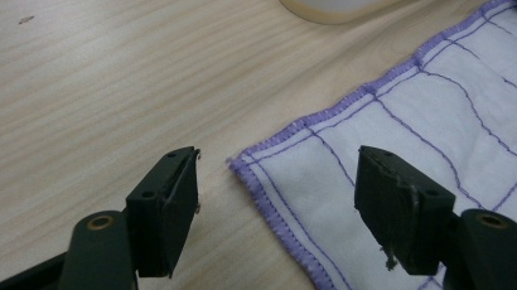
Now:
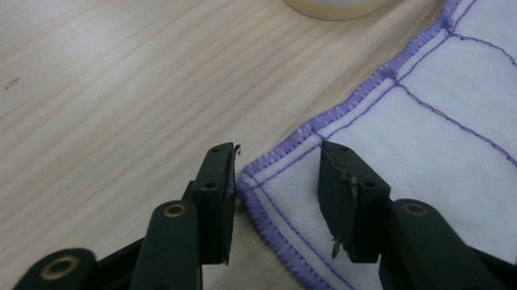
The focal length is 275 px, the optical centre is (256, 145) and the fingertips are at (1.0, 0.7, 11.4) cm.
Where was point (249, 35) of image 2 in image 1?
[246, 21]
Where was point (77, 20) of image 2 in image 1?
out of view
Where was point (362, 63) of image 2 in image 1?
[334, 58]
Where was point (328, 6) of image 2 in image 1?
[314, 9]
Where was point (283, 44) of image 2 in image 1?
[273, 33]
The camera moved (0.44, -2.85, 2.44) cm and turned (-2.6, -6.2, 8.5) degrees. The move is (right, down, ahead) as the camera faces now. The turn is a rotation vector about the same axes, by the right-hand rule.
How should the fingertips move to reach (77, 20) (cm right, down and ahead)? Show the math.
Same point in image 1: out of view, so can't triangulate
Depth ≈ 16.4 cm
Right of the camera = (x - centre x) * depth / focal length = (77 - 256) * 16.4 / 275 = -10.7 cm
Down from the camera = (y - centre y) * depth / focal length = (20 - 145) * 16.4 / 275 = -7.5 cm
From the fingertips = (right, down, depth) - fingertips = (-10.7, -7.5, 16.4) - (1.0, 0.7, 11.4) = (-11.7, -8.2, 5.0) cm
Between the fingers? no
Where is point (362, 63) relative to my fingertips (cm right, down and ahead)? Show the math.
Same point in image 1: (334, 58)
Lens distortion: small
Corrected for the turn = (334, 58) rotated by (2.6, 6.2, -8.5) degrees = (353, 27)
Parallax in y = 27 - 63 = -36 px
Pixels from centre = 27 - 145 = -118 px
Depth = (focal length * move down - pixels from centre * move ahead) / parallax = (275 * (-2.85) - (-118) * 2.44) / (-36) = (-783.75 - (-287.92)) / (-36) = -495.83 / (-36) = 13.8 cm
Right of the camera = (x - centre x) * depth / focal length = (362 - 256) * 13.8 / 275 = 5.3 cm
Down from the camera = (y - centre y) * depth / focal length = (63 - 145) * 13.8 / 275 = -4.1 cm
From the fingertips = (right, down, depth) - fingertips = (5.3, -4.1, 13.8) - (1.0, 0.7, 11.4) = (4.3, -4.8, 2.4) cm
Between the fingers? no
